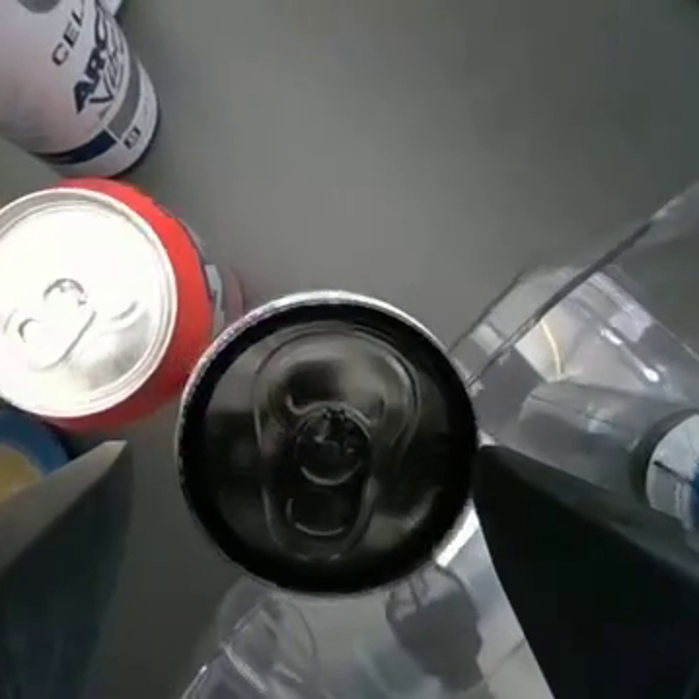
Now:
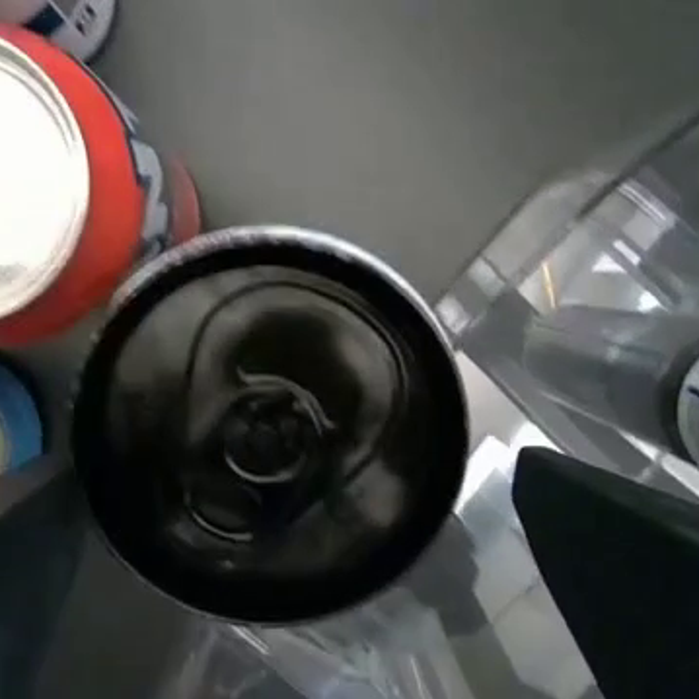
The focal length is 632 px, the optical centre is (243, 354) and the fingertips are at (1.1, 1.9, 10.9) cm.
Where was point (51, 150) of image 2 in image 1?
[145, 278]
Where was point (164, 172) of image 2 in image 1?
[222, 279]
